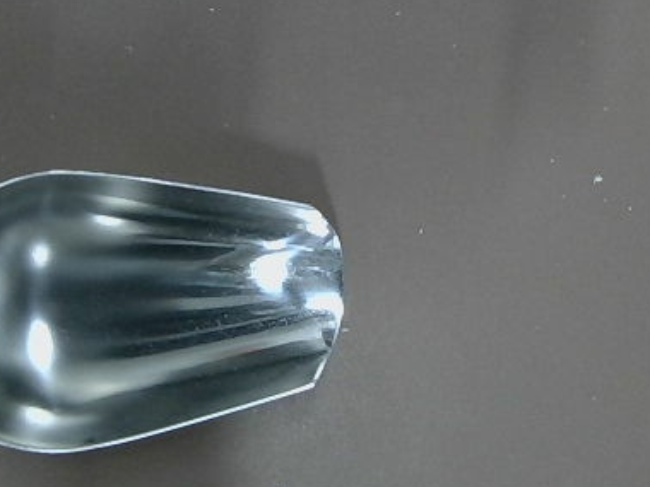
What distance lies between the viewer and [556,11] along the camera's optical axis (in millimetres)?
294

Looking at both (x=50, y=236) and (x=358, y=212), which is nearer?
(x=50, y=236)

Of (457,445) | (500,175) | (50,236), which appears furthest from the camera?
(457,445)

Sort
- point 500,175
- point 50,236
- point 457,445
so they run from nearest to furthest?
point 50,236, point 500,175, point 457,445

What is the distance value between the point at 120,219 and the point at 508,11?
0.164m

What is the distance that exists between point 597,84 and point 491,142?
0.046m

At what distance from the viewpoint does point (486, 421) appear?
324 mm

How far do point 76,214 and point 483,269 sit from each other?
0.508 ft

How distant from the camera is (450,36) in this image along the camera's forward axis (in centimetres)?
29.5

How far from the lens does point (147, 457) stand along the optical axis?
0.325 m

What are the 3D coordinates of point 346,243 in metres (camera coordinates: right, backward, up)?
(0.008, -0.310, 0.000)

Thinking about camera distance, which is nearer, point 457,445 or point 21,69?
point 21,69

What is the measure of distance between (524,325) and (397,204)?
0.071 meters

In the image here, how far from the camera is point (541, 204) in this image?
0.308 meters

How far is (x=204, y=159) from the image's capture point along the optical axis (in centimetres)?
30.3

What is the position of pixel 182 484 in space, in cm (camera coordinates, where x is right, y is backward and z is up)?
(-5.8, -32.7, -9.7)

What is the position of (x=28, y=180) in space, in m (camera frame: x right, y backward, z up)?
(-0.099, -0.263, 0.021)

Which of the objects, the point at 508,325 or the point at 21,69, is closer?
the point at 21,69

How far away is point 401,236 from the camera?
30.9 centimetres

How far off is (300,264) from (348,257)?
20 millimetres

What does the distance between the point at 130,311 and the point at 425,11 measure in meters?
0.157

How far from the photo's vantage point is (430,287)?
0.313 m

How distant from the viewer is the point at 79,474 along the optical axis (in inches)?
12.82
